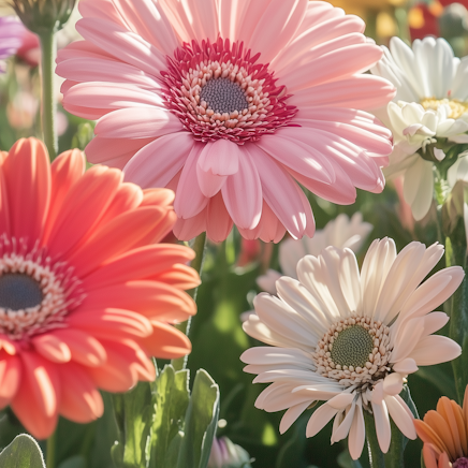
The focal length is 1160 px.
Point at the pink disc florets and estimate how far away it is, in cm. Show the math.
Pixel: (224, 92)
Edge pixels: (166, 68), (294, 122)
Span in the image = √((294 − 166)² + (122 − 68)²) = 139 px
Real span ≈ 4.7 cm
Distance from the camera = focal length × real span / span in the image = 1160 × 4.7 / 139 = 39.2 cm
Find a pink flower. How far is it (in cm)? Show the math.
Pixel: (228, 94)
Edge pixels: (79, 24), (379, 165)
Span in the image = √((379 − 79)² + (165 − 24)²) = 331 px
Real span ≈ 10.9 cm
Distance from the camera = focal length × real span / span in the image = 1160 × 10.9 / 331 = 38.2 cm
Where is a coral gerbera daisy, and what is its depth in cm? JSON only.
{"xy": [19, 287], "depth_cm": 32.3}
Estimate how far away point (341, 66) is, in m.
0.380
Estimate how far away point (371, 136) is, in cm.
36.5
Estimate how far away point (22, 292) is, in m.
0.322
